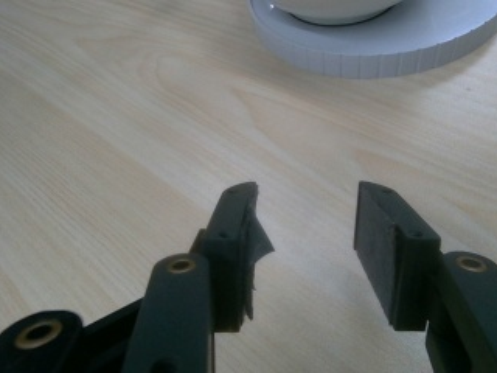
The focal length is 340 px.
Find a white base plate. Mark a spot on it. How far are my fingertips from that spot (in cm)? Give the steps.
Where the fingertips would meet: pixel (302, 206), depth ≈ 11.2 cm
White base plate: pixel (427, 31), depth ≈ 17.7 cm
Ahead = object depth − fingertip depth = 17.7 − 11.2 = 6.5 cm
Right of the fingertips ≈ 7.1 cm
Down from the fingertips ≈ -8.8 cm
Distance = √(ahead² + right² + down²) = √(6.5² + 7.1² + (-8.8)²) = 13.0 cm
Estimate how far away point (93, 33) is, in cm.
26.8
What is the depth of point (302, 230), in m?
0.144
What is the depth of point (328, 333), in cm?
12.1
